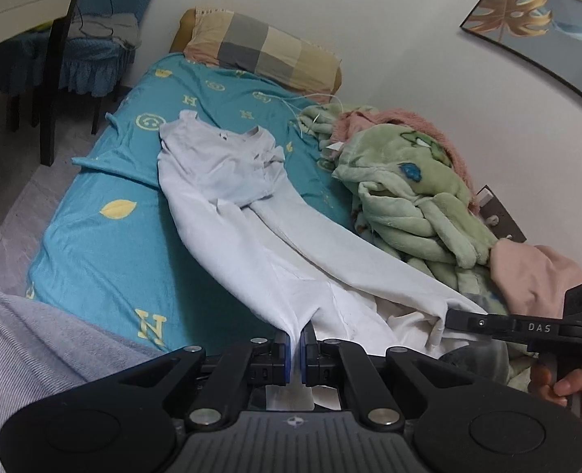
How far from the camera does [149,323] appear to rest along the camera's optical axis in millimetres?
333

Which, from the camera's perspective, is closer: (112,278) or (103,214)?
(112,278)

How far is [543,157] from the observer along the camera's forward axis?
27.88 inches

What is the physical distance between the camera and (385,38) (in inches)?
52.74

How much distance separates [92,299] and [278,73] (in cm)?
116.1

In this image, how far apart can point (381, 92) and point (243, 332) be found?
1.588 metres

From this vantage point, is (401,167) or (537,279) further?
(401,167)

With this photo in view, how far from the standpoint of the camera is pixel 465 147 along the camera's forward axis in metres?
1.010

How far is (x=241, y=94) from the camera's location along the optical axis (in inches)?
37.64

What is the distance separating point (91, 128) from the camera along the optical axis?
1.080 meters

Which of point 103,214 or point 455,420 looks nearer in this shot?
point 455,420

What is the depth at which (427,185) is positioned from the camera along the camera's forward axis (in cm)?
64.4

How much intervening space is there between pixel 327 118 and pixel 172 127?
1.950 ft

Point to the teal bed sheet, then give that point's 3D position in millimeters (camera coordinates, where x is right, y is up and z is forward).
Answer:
[101, 252], at (-259, -18, 359)

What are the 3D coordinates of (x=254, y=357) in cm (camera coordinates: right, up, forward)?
(-1.3, -4.2, 10.0)

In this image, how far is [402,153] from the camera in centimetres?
68.9

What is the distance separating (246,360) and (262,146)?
66.6cm

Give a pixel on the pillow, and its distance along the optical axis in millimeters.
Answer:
(264, 50), 1116 millimeters

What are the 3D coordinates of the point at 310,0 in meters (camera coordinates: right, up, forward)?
(0.088, 1.158, 1.157)
